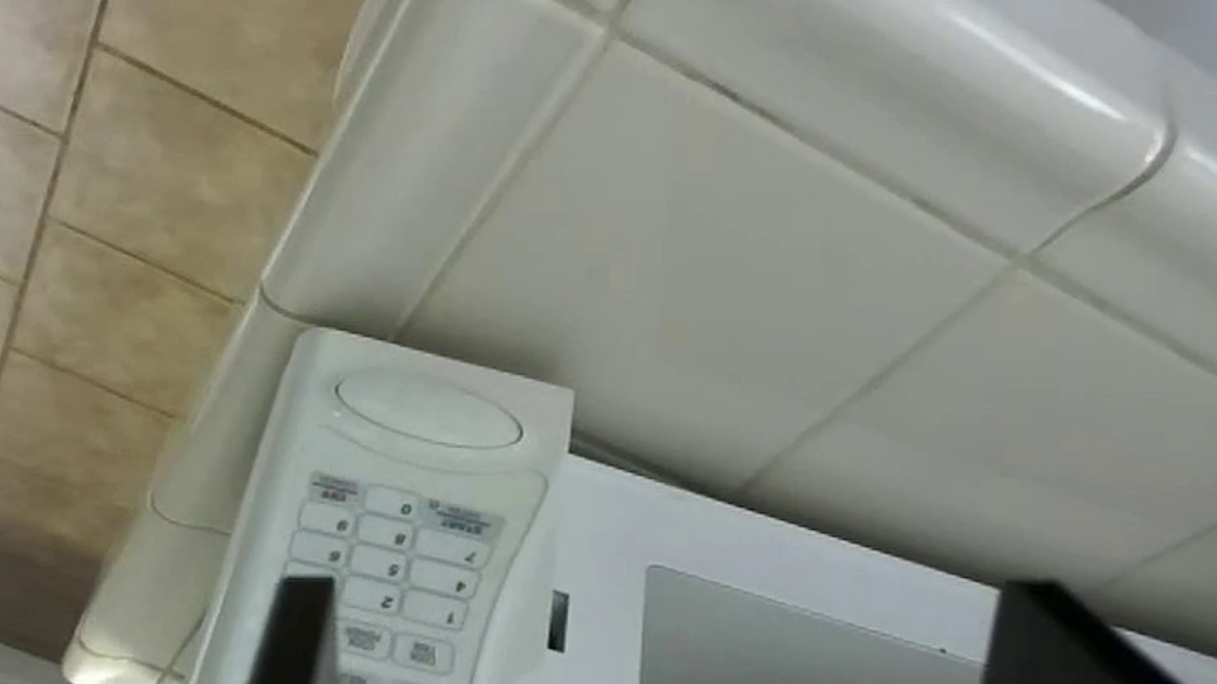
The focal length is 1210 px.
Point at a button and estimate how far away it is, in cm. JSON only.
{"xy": [426, 408], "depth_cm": 41.0}
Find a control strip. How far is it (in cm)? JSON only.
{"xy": [388, 584], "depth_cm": 36.9}
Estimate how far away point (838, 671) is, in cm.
49.1
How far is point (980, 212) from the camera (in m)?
0.372
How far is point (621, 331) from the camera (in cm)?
43.3
